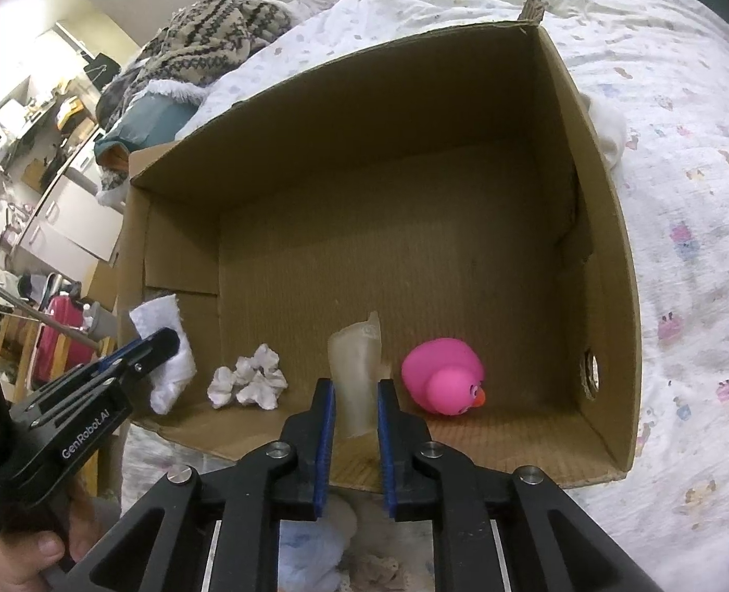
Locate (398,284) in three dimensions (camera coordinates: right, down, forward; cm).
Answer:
(2.2, -0.8, 20.6)

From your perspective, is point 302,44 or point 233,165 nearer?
point 233,165

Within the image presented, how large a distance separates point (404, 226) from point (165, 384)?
0.19 m

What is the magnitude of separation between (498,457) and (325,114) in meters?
0.19

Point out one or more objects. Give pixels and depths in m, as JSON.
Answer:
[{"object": "pink duck", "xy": [444, 377], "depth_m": 0.156}, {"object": "crumpled white scrunchie", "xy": [249, 377], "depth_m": 0.221}, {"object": "cardboard box", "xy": [605, 239], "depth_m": 0.089}]

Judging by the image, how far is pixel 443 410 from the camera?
155 mm

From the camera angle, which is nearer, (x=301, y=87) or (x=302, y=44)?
(x=301, y=87)

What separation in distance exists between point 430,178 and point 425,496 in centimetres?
19.1

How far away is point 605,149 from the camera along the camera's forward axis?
0.16 m

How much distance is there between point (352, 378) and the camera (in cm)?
12.8

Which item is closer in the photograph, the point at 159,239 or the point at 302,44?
the point at 159,239

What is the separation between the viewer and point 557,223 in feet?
0.51

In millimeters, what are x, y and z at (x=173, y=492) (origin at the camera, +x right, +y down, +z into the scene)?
(-44, 45, 54)

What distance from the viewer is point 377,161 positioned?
0.21 meters

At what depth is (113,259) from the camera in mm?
2009

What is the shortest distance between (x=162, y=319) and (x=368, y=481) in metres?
0.16

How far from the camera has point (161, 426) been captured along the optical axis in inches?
6.45

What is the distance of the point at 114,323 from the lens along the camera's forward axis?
4.190ft
